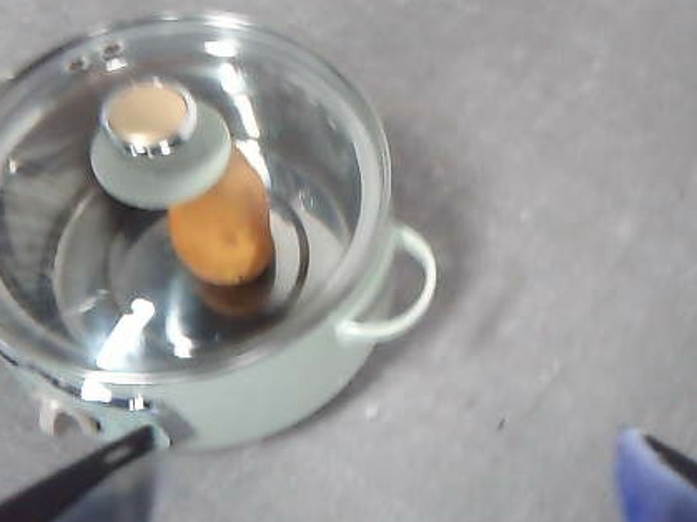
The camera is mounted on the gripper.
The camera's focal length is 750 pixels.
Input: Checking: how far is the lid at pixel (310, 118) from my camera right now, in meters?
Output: Depth: 0.479 meters.
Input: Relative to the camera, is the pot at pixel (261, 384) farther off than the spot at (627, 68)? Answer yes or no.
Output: no
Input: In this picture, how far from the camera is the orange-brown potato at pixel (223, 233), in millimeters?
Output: About 449 millimeters from the camera.
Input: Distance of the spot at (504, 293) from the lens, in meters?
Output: 0.534 meters from the camera.
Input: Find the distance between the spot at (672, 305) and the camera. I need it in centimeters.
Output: Roughly 52.4 centimeters from the viewpoint.
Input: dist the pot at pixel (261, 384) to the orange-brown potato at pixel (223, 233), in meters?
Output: Around 0.101 meters.
